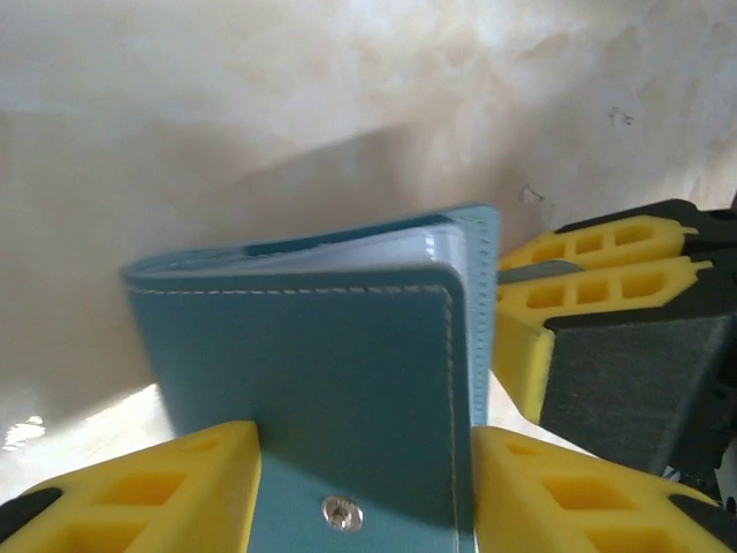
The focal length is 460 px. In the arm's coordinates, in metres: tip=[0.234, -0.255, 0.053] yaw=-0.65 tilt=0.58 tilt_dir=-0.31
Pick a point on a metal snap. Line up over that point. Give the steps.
Metal snap: at (342, 514)
Spot straight below the gripper: (364, 445)
Offset right in the picture ≈ -0.006 m
Offset up in the picture ≈ -0.012 m
Picture right, in the arm's axes = (cos(yaw), sin(yaw)) = (cos(-0.65), sin(-0.65)) = (0.796, -0.605)
Picture up, in the arm's axes = (-sin(yaw), cos(yaw)) = (0.605, 0.796)
Move = offset right × picture right + offset up × picture up = -0.006 × (0.796, -0.605) + (-0.012) × (0.605, 0.796) = (-0.012, -0.006) m
Goal = tip + move = (0.234, -0.255) + (-0.012, -0.006) = (0.222, -0.261) m
Length of the move = √((-0.012)² + (-0.006)²) = 0.013 m
Lined up already (within 0.02 m)? 0.013 < 0.02, so yes
